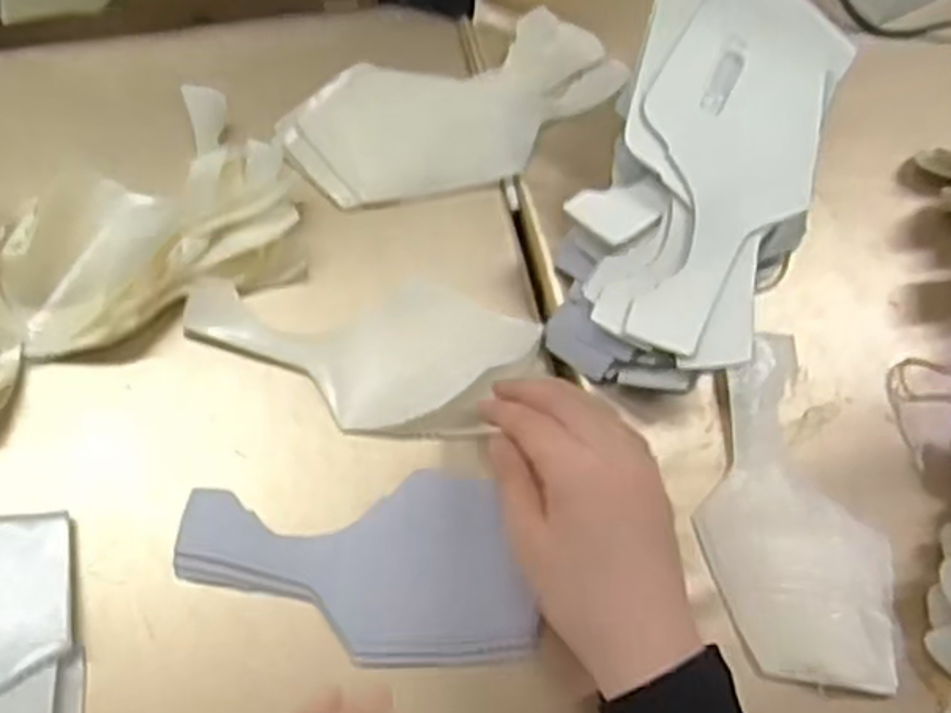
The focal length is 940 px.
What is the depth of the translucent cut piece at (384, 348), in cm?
49.1
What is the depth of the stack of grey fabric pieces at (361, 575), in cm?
46.3
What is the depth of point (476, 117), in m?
0.529
